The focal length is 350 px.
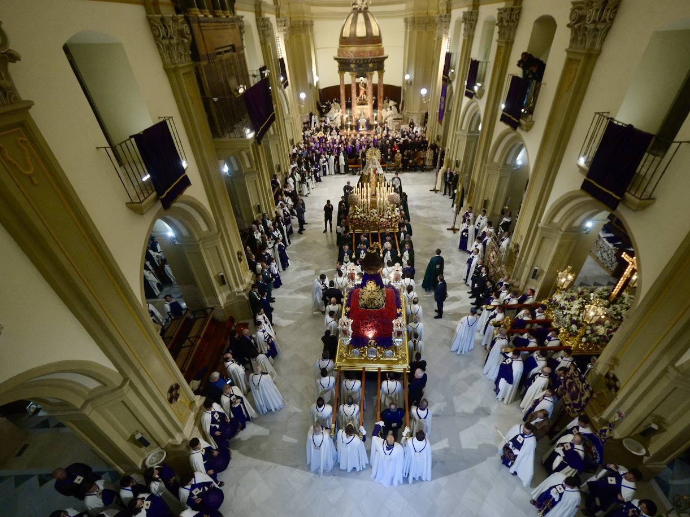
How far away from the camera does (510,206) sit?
1441 cm

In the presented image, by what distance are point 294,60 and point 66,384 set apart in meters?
25.6

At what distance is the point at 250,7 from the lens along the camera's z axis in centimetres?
1431

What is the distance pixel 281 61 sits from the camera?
733 inches

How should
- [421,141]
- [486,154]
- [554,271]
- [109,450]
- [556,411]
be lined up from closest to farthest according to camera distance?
1. [109,450]
2. [556,411]
3. [554,271]
4. [486,154]
5. [421,141]

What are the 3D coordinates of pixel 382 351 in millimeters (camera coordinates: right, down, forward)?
(915, 2196, 8195)

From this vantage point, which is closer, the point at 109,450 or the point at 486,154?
the point at 109,450

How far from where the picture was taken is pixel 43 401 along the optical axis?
5.23 metres

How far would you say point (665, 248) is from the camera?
5.50 metres

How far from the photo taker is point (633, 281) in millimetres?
8322

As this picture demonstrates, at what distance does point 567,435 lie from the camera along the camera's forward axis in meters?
6.23

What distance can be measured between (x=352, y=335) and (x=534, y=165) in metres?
6.74

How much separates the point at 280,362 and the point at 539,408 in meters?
6.15

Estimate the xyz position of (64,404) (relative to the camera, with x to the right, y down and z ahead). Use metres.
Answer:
(-4.10, 2.15, 5.29)

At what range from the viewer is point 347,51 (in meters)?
21.5

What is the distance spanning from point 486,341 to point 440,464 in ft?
11.7

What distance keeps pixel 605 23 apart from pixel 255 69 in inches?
501

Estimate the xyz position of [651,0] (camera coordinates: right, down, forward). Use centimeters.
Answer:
(530, -447, 579)

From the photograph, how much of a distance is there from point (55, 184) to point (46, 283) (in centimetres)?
124

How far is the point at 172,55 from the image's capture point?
24.7 ft

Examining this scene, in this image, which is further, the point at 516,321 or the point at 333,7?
the point at 333,7

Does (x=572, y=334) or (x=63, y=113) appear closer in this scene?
(x=63, y=113)

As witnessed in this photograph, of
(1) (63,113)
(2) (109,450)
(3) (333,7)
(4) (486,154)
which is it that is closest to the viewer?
(1) (63,113)
